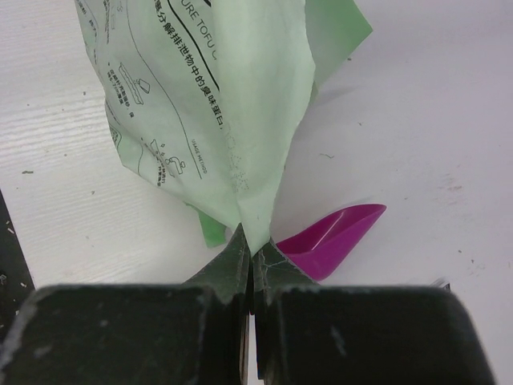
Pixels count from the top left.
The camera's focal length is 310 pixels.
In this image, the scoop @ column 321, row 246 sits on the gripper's right.
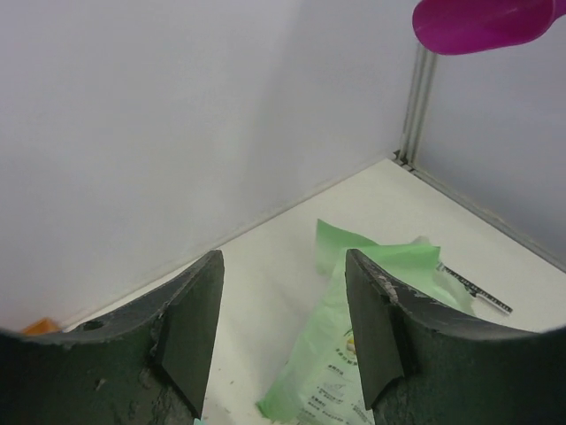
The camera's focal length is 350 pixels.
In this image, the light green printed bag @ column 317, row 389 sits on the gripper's right.
